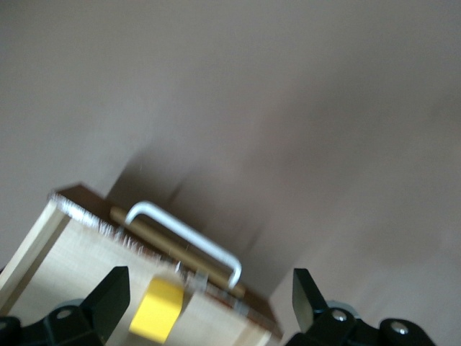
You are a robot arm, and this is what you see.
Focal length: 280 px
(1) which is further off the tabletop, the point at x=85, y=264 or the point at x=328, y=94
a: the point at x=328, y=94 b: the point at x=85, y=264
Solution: b
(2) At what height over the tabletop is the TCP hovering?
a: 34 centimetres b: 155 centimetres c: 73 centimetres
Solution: a
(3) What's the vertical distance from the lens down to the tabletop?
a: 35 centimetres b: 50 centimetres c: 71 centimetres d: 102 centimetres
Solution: b
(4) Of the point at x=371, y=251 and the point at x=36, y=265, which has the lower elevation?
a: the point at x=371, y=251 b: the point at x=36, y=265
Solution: a
